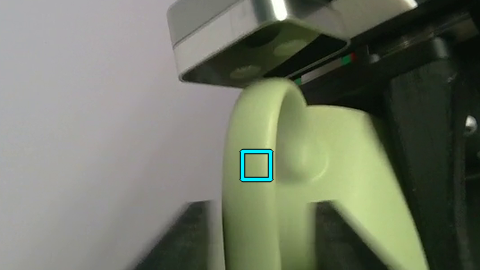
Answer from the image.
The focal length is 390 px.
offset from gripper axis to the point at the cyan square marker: 0 centimetres to the left, 2 centimetres up
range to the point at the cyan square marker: 9 centimetres
